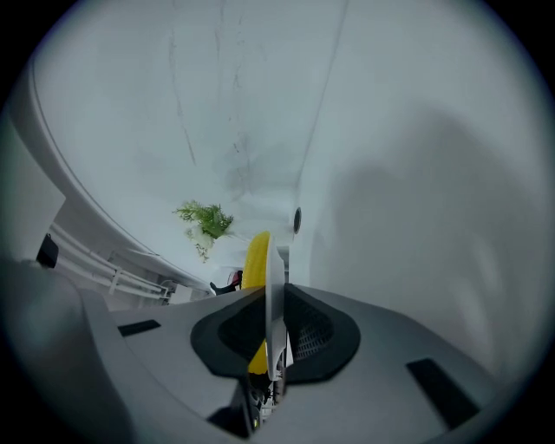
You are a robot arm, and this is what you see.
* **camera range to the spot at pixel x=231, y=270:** 1315 mm.
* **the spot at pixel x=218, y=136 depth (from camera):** 279 mm.
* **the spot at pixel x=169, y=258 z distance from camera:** 1307 mm.
